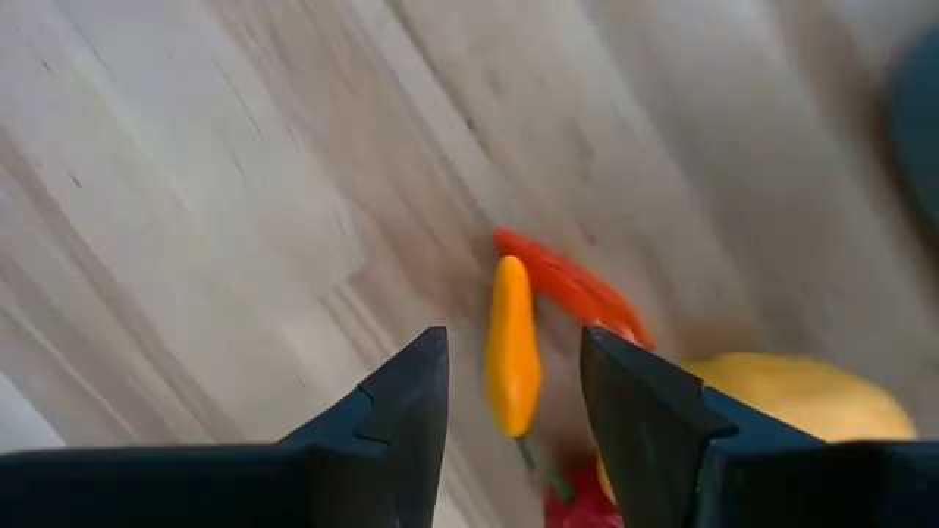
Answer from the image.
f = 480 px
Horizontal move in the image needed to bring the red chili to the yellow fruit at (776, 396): right.
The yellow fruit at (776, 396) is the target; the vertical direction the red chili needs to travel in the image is down.
